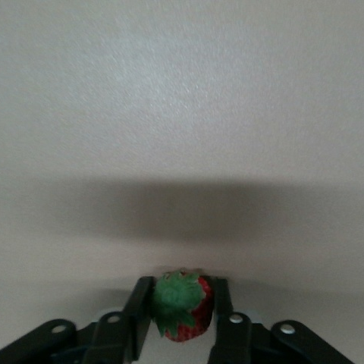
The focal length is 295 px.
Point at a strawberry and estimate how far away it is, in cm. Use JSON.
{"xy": [180, 314], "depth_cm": 13.4}
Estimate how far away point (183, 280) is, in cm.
14.0
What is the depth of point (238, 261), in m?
0.152
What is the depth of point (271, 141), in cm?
14.4
